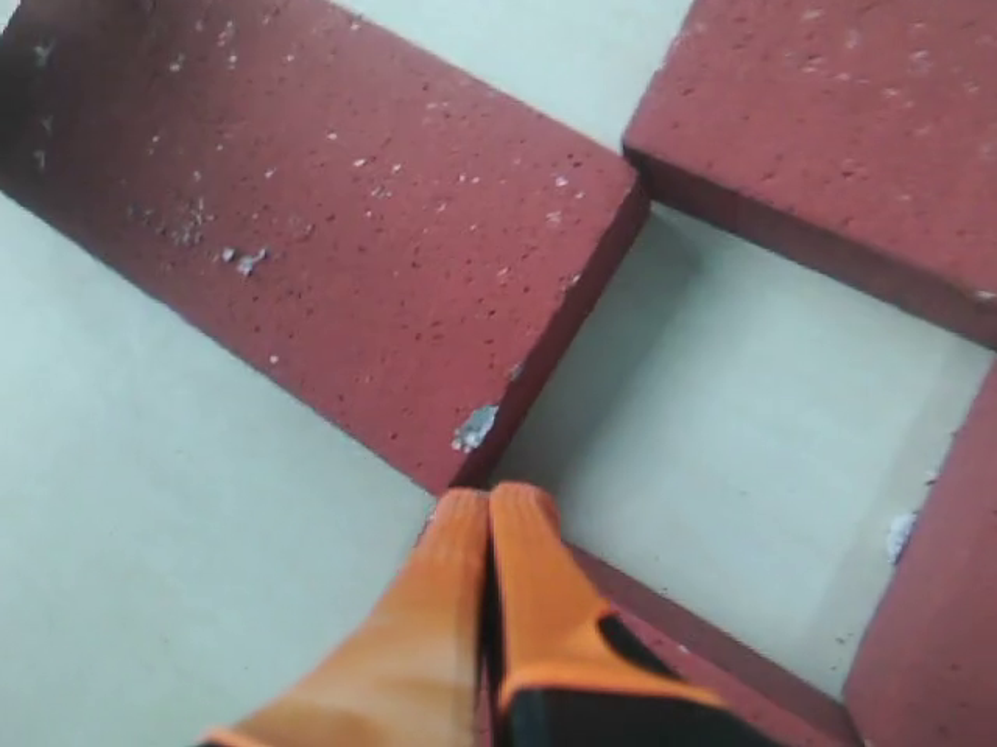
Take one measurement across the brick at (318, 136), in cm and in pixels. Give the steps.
True span ~ 11.3 cm
Endpoints: (198, 326), (384, 32)
Apparent span = sqrt((384 - 198)**2 + (326 - 32)**2) = 348 px
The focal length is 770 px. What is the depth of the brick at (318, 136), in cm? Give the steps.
Distance from the camera = focal length * true span / apparent span = 770 * 11.3 / 348 = 25.0 cm
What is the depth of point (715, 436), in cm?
25.9
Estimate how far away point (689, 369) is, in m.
0.26
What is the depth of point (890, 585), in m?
0.23
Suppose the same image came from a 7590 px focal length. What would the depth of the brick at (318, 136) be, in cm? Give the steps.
Distance from the camera = focal length * true span / apparent span = 7590 * 11.3 / 348 = 246.5 cm
